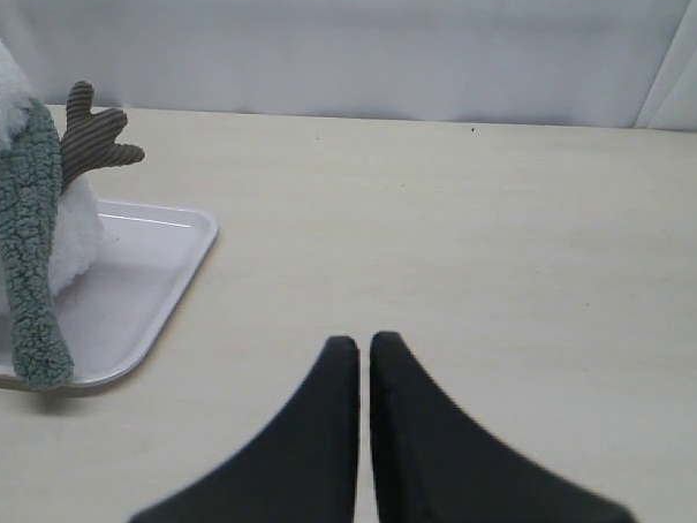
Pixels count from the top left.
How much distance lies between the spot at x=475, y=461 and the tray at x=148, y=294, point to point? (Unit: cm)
35.6 centimeters
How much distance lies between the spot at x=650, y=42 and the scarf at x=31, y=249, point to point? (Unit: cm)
58.3 centimeters
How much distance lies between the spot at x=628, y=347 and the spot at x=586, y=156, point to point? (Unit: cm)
28.6 centimeters
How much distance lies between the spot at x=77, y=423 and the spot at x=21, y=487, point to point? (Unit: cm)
4.0 centimeters
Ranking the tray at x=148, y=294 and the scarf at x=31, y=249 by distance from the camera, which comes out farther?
the tray
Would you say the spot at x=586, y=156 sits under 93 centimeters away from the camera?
yep
